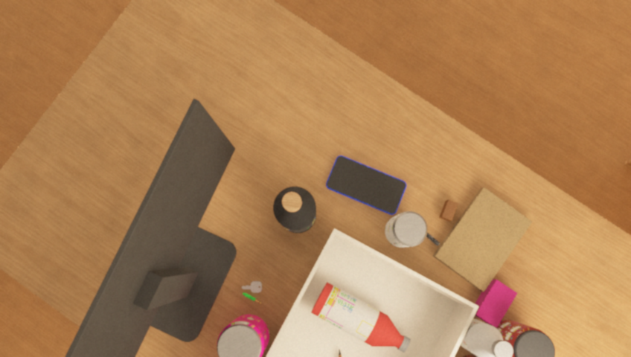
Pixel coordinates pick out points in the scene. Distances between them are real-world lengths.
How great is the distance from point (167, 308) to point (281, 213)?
1.195ft

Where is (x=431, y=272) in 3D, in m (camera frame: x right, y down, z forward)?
(0.240, 0.194, 1.148)

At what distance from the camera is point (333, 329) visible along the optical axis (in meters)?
1.13

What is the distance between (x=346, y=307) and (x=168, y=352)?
376 mm

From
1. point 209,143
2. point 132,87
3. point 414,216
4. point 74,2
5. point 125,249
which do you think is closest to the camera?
point 125,249

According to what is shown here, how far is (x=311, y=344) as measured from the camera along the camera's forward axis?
3.693 feet

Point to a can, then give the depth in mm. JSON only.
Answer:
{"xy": [406, 229], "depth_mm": 1038}

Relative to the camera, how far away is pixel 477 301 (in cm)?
113.1

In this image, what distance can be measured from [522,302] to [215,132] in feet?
2.33

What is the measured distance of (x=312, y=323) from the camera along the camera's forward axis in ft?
3.71

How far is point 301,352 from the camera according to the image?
3.687 feet

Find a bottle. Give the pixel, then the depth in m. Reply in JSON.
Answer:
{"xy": [485, 341], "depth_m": 0.955}

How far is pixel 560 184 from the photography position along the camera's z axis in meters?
1.78

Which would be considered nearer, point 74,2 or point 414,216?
point 414,216

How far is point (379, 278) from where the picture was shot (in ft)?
3.75

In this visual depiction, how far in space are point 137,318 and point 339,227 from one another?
436 millimetres

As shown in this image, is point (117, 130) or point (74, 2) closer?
point (117, 130)

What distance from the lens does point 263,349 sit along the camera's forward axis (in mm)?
1005

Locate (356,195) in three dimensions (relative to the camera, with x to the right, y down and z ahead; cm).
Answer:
(8.5, 3.5, 116.1)
